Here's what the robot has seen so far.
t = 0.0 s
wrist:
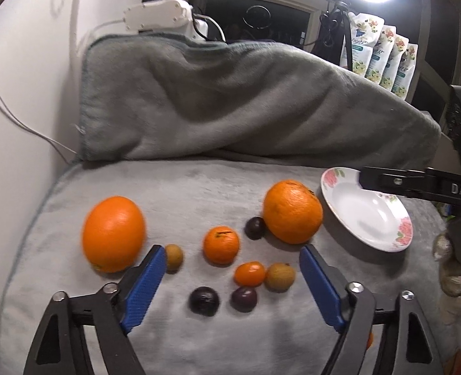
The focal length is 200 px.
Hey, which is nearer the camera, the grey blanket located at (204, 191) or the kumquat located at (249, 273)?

kumquat

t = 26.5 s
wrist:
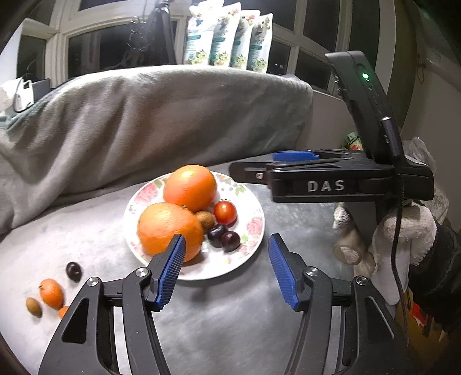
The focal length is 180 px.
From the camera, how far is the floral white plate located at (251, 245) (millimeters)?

190

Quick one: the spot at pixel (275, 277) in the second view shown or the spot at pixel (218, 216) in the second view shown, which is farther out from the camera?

spot at pixel (218, 216) in the second view shown

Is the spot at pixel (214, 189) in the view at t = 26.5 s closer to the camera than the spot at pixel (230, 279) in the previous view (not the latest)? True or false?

false

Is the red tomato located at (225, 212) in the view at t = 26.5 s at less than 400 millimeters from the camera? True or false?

true

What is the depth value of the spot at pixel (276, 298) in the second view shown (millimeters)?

164

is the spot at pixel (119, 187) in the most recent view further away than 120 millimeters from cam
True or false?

true

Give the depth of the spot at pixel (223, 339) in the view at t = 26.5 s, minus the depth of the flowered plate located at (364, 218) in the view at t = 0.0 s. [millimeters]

-128

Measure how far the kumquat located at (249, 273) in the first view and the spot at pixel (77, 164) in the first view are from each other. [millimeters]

309

